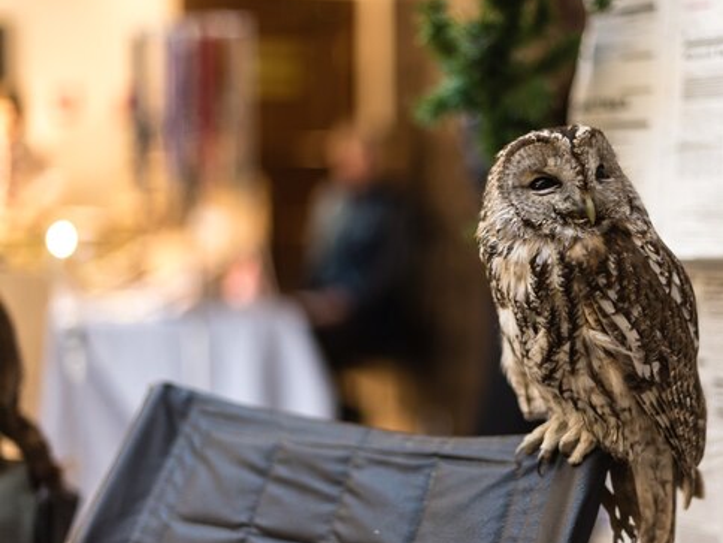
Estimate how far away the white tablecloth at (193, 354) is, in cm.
286.5
